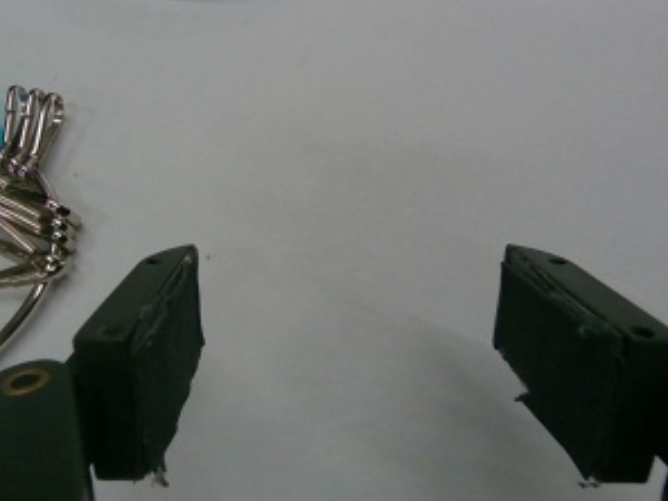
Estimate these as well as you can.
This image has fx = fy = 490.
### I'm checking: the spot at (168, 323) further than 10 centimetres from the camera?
No

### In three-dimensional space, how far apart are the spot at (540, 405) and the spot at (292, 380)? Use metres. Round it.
0.06 metres

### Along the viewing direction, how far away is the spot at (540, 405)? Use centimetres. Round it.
9 centimetres

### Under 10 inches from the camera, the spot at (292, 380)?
Yes

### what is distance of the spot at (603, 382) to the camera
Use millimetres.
70 millimetres

